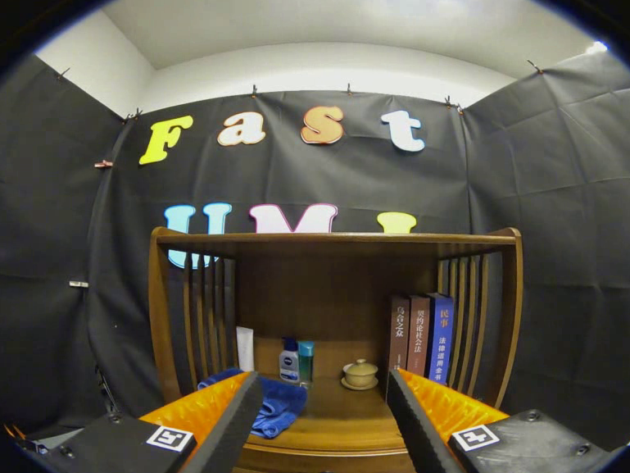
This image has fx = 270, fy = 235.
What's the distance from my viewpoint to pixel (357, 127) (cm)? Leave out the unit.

128.9

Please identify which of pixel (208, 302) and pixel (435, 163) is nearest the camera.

pixel (208, 302)

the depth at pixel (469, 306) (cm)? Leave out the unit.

43.9

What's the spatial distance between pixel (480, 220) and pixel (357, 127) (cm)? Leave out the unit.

81.0

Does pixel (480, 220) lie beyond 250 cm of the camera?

No

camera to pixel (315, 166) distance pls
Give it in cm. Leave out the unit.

123.0

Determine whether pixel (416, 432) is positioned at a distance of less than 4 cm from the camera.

No

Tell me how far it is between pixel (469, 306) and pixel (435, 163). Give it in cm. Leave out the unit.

100.8

